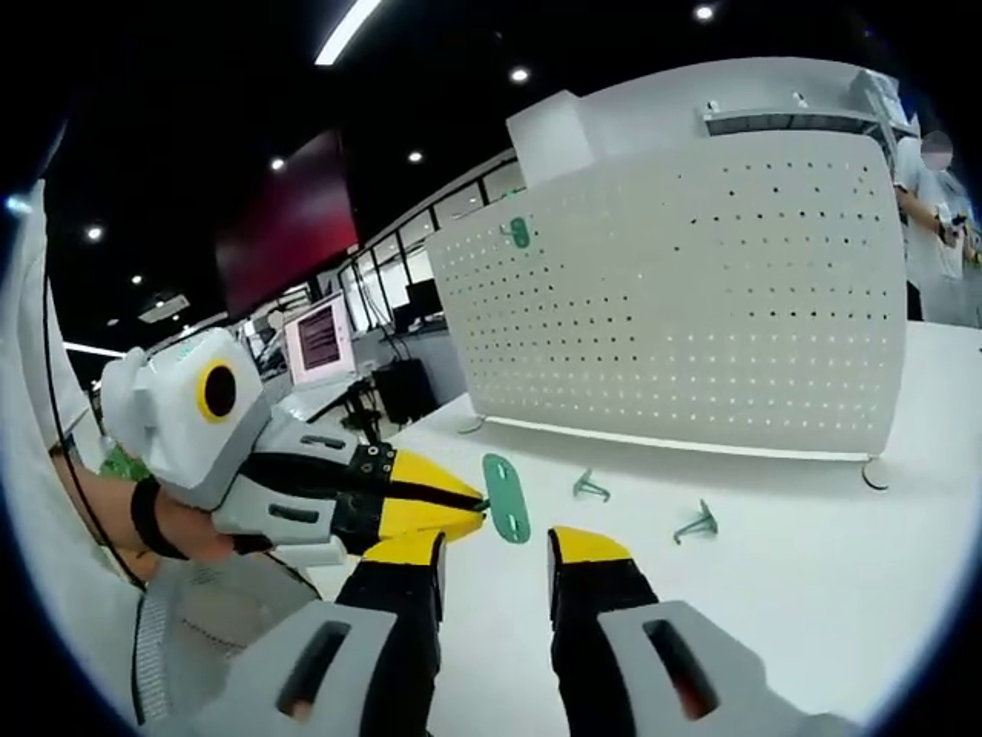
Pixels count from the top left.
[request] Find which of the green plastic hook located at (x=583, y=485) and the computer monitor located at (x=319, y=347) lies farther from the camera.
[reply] the computer monitor
